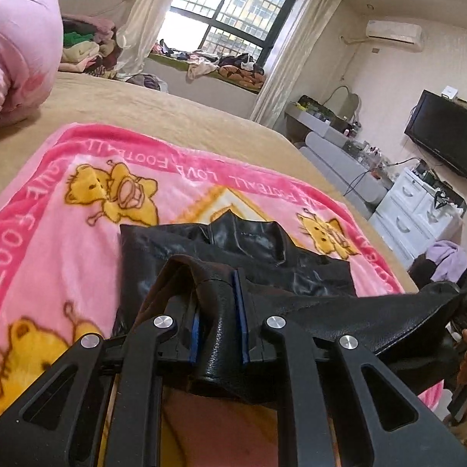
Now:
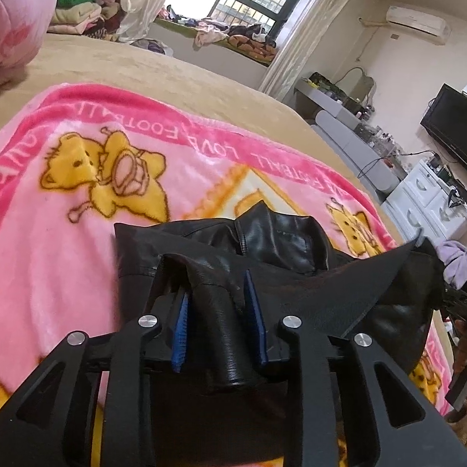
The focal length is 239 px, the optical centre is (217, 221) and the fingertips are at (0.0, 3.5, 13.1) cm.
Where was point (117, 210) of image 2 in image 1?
[121, 218]
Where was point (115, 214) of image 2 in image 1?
[120, 220]
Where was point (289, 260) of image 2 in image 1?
[253, 254]
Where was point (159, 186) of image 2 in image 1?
[152, 202]
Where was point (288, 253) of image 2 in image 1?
[253, 249]
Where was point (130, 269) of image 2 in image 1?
[130, 247]
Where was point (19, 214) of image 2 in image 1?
[51, 219]
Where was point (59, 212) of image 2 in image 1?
[81, 218]
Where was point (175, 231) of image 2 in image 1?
[161, 229]
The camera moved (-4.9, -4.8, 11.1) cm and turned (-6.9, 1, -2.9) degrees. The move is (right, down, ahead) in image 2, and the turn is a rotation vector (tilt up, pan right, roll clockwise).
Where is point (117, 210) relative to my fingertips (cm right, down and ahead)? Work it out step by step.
Match in image 1: (121, 218)
Lens distortion: small
Corrected for the turn = (121, 218) rotated by (6.9, -1, 2.9) degrees = (116, 184)
Parallax in y = 184 − 210 = -26 px
Pixels from centre = 184 − 221 = -37 px
Depth = (focal length × move down − pixels from centre × move ahead) / parallax = (239 × (-4.8) − (-37) × 11.1) / (-26) = (-1147.2 − (-410.7)) / (-26) = -736.5 / (-26) = 28.3 cm
Right of the camera ≈ -12.8 cm
Down from the camera ≈ -1.4 cm
Offset = (right, down, depth) − fingertips = (-12.8, -1.4, 28.3) − (0.0, 3.5, 13.1) = (-12.8, -4.9, 15.2) cm
If I closed now, would that point be between the fingertips? no
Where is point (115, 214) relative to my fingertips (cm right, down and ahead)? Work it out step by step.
Match in image 1: (120, 220)
Lens distortion: small
Corrected for the turn = (120, 220) rotated by (6.9, -1, 2.9) degrees = (115, 186)
Parallax in y = 186 − 214 = -28 px
Pixels from centre = 186 − 221 = -35 px
Depth = (focal length × move down − pixels from centre × move ahead) / parallax = (239 × (-4.8) − (-35) × 11.1) / (-28) = (-1147.2 − (-388.5)) / (-28) = -758.7 / (-28) = 27.1 cm
Right of the camera ≈ -12.5 cm
Down from the camera ≈ -0.9 cm
Offset = (right, down, depth) − fingertips = (-12.5, -0.9, 27.1) − (0.0, 3.5, 13.1) = (-12.5, -4.4, 14.0) cm
If I closed now, would that point be between the fingertips? no
